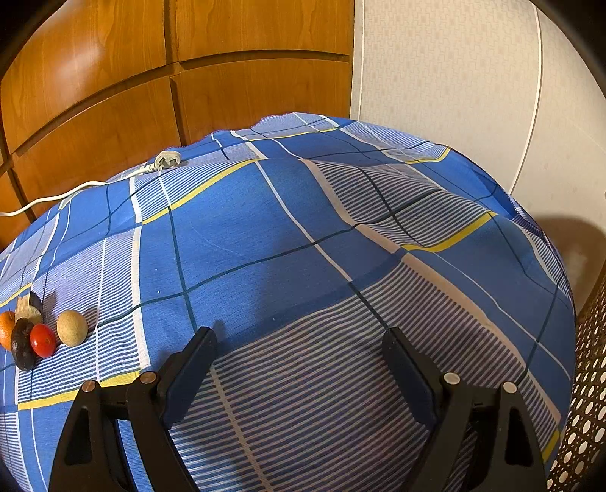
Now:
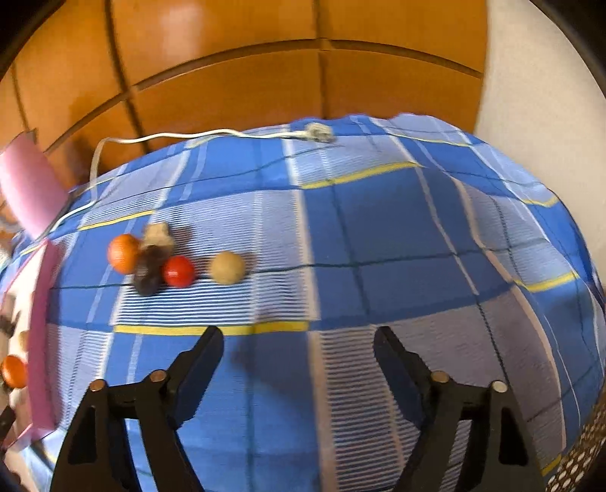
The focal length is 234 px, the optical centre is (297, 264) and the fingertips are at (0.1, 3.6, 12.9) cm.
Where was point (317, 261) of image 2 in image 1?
[147, 299]
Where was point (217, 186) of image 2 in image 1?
[76, 244]
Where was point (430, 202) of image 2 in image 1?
[276, 193]
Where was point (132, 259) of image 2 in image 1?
[11, 335]
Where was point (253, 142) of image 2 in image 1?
[107, 189]
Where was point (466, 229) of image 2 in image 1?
[329, 210]
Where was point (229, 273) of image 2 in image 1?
[68, 333]
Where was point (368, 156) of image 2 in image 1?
[210, 169]
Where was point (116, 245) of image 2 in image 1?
[0, 325]
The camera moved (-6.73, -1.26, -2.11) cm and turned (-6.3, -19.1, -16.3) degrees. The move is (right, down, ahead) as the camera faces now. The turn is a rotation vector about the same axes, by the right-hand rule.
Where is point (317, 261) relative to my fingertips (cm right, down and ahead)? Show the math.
Match in image 1: (147, 299)
Lens distortion: too large to triangulate
Estimated depth ≈ 17.8 cm
Right of the camera = (x − centre x) × depth / focal length = (317 − 297) × 17.8 / 234 = 1.5 cm
Down from the camera = (y − centre y) × depth / focal length = (261 − 264) × 17.8 / 234 = -0.2 cm
From the fingertips = (right, down, depth) − fingertips = (1.5, -0.2, 17.8) − (0.1, 3.6, 12.9) = (1.4, -3.8, 4.9) cm
Would the fingertips close on that exact spot? no
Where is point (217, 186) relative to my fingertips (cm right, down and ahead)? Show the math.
Match in image 1: (76, 244)
Lens distortion: too large to triangulate
Estimated depth ≈ 25.9 cm
Right of the camera ≈ -9.7 cm
Down from the camera ≈ -9.4 cm
From the fingertips = (right, down, depth) − fingertips = (-9.7, -9.4, 25.9) − (0.1, 3.6, 12.9) = (-9.8, -13.0, 13.0) cm
Would the fingertips close on that exact spot? no
